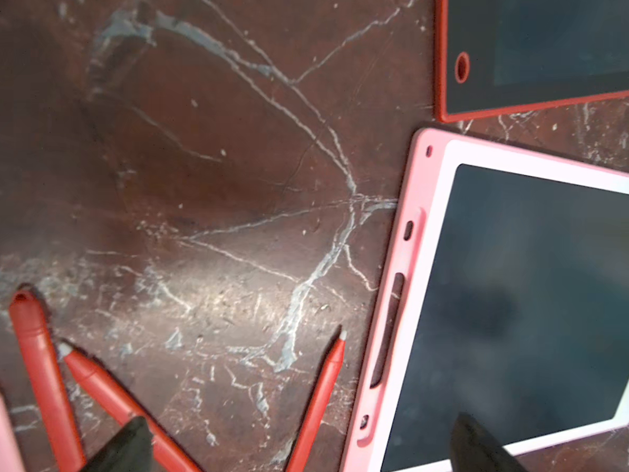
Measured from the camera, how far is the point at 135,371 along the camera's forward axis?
13.6 cm

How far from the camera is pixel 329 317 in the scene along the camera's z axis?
16.6cm

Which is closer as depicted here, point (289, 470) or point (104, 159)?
point (104, 159)

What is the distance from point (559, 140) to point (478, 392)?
0.468 ft

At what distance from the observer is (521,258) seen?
0.661 ft

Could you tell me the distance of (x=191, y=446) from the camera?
6.14 inches

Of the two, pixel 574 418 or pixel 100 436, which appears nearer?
pixel 100 436

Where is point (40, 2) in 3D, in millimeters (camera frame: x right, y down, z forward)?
(-77, -62, 95)

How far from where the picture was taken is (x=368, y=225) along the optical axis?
0.160 meters

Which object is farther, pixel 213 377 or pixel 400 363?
pixel 400 363

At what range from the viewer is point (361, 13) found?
5.20 inches

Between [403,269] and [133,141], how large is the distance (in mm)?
126

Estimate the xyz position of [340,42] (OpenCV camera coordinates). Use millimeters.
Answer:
(10, -68, 132)

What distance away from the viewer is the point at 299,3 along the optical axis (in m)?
0.122

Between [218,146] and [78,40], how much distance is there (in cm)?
4.9

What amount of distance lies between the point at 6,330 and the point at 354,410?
15.3cm

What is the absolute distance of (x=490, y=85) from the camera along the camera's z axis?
6.29 inches

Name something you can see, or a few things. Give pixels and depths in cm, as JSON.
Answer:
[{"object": "table", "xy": [177, 133], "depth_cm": 11.9}, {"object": "pink tablet", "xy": [423, 171], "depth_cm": 15.8}]
